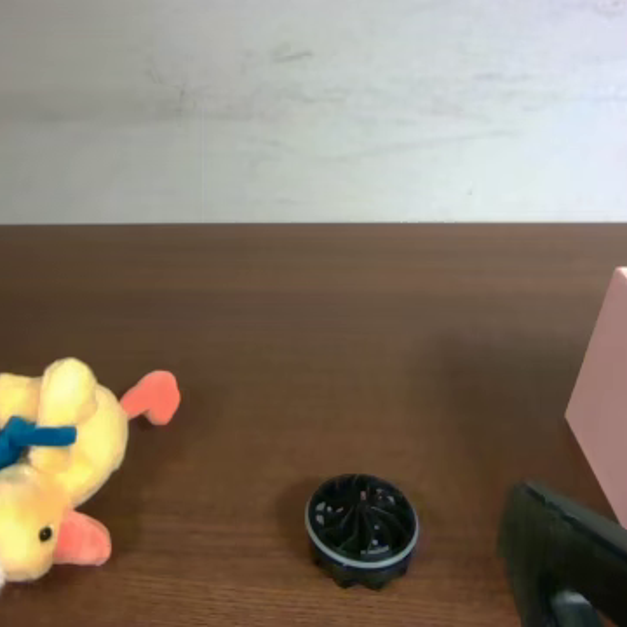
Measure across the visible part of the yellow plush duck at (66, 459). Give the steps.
Actual span ≈ 9.7 cm
Endpoints: (39, 574), (88, 368)
Apparent span = √((88 - 39)² + (574 - 368)²) = 212 px
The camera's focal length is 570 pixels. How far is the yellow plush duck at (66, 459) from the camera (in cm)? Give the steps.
Depth = focal length · actual span / apparent span = 570 · 9.7 / 212 = 26.1 cm
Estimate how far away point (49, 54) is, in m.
0.566
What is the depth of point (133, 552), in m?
0.282
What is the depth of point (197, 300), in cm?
49.3
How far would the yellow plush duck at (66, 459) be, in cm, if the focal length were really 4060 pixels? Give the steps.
Depth = focal length · actual span / apparent span = 4060 · 9.7 / 212 = 185.8 cm
